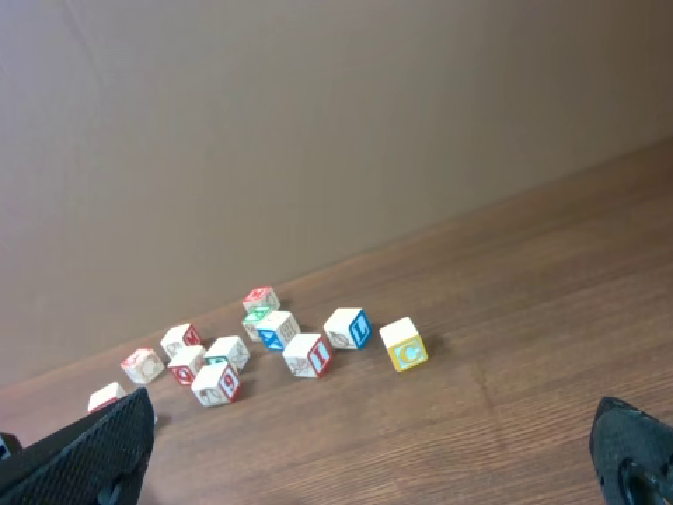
In the approach direction, what's the distance between the fingertips and the red-lettered cube seen at [185, 365]? No need to be exact.

~32 centimeters.

my fingertips and the yellow-lettered cube seen at [403, 342]: how far apart? No need to be exact.

~29 centimeters.

Relative to the hand, does the red-lettered cube seen at [185, 365] fall on the left or right?

Left.

